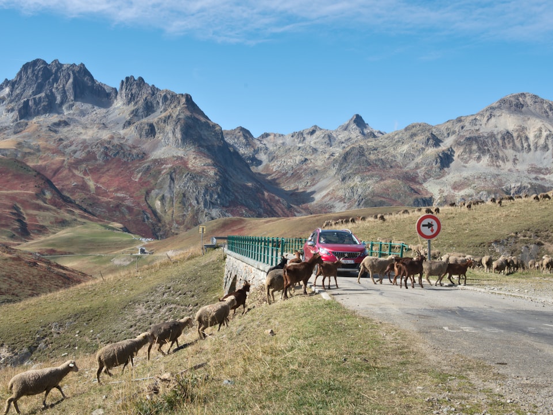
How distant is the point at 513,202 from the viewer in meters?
41.8

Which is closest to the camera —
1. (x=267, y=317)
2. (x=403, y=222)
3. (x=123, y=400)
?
(x=123, y=400)

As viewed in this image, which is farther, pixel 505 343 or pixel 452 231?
pixel 452 231

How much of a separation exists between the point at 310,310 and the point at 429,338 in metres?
3.69

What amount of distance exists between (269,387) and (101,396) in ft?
17.5

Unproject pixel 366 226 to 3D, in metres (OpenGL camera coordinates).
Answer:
(8.75, -1.89, -43.34)

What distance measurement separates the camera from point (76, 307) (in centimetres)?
3282

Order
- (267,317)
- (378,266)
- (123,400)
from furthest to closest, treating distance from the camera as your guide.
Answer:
(378,266)
(267,317)
(123,400)

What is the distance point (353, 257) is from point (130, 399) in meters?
13.4

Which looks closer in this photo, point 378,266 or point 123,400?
point 123,400

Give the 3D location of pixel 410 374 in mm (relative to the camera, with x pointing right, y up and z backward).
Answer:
(1822, -2274, -6046)

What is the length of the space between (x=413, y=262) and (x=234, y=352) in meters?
9.86

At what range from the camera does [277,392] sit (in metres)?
5.93

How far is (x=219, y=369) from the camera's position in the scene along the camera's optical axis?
7.74 metres

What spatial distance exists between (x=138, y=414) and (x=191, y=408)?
0.98 metres

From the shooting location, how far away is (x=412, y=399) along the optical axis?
17.1 feet

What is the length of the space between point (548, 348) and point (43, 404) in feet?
36.9

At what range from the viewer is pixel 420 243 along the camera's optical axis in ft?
100

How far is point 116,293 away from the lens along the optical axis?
36.2 meters

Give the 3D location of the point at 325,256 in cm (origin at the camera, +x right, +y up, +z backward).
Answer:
(204, -202, -1835)

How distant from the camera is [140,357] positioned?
15.2 m

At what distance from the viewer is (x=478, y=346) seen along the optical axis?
749cm

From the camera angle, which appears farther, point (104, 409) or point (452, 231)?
point (452, 231)
